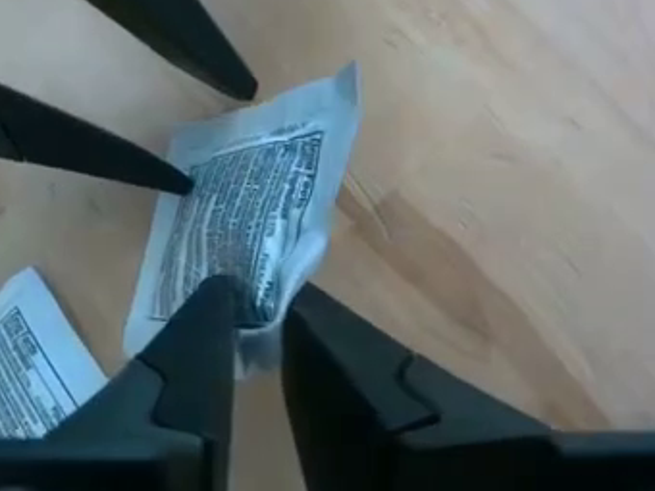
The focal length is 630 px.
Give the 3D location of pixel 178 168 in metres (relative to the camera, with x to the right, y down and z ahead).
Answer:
(-0.033, -0.017, 0.133)

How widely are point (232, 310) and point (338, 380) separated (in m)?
0.020

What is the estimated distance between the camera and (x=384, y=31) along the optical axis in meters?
0.132

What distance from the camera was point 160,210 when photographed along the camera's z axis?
0.132 m

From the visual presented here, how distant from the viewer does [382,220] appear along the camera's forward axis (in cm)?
12.0

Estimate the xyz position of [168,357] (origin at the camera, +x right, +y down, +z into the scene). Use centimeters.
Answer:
(-1.9, 1.3, 7.3)

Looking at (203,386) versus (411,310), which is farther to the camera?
(411,310)

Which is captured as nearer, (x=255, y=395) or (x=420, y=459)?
(x=420, y=459)

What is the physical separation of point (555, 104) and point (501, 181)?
1.7 cm

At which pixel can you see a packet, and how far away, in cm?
(251, 197), 11.6 cm

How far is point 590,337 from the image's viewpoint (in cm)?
10.7

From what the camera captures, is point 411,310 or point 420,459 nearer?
point 420,459

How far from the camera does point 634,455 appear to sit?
39 mm

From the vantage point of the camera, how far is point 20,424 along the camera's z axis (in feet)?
0.402

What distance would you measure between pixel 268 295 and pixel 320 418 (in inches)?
1.01

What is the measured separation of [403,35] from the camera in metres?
0.130

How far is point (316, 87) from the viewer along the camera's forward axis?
0.121m

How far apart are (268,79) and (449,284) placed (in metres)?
0.058
